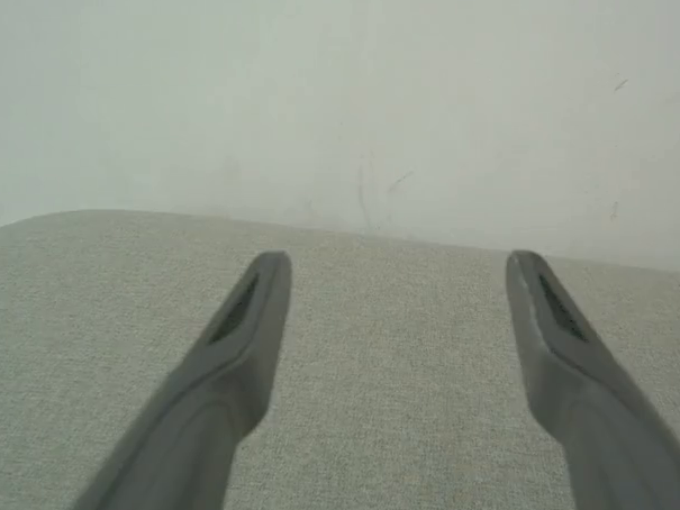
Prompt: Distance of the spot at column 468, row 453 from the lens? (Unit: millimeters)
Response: approx. 260 millimeters

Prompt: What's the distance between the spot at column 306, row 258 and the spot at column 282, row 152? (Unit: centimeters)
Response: approx. 20.4 centimeters

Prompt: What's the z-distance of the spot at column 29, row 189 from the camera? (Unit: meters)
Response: approx. 0.704 meters

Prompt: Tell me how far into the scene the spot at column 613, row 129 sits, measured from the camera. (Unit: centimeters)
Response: approx. 49.9 centimeters

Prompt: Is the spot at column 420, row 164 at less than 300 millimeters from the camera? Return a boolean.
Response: false

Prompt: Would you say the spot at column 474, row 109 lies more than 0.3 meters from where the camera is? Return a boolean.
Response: true

